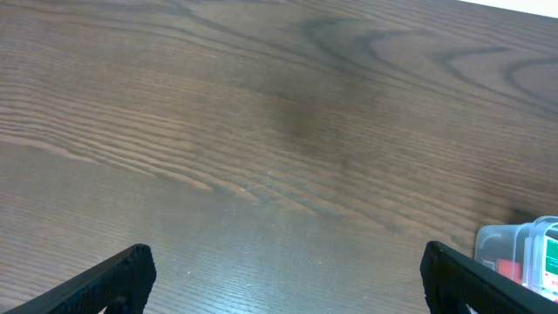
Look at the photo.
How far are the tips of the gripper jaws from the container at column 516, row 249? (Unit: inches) 12.9 inches
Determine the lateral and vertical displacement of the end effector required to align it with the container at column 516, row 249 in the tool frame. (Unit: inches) 9.8 inches right, then 5.8 inches down
